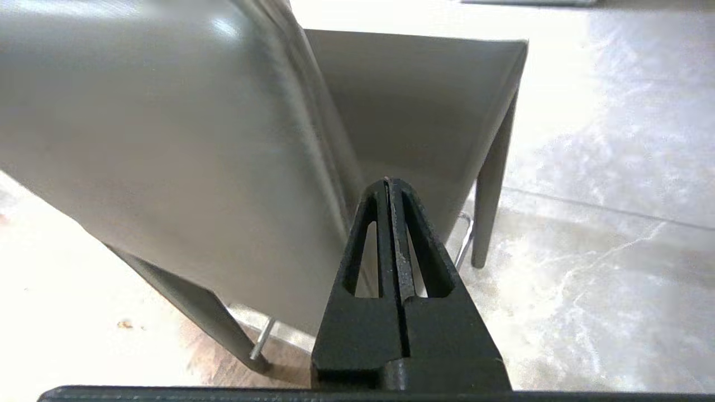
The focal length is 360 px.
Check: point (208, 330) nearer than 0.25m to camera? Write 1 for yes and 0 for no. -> 0
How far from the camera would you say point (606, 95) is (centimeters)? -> about 122.8cm
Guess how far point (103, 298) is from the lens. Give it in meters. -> about 0.986m
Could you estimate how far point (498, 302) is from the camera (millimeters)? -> about 826mm
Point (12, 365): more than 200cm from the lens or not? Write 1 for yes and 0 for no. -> 0
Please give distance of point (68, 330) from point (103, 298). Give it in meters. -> about 0.106m
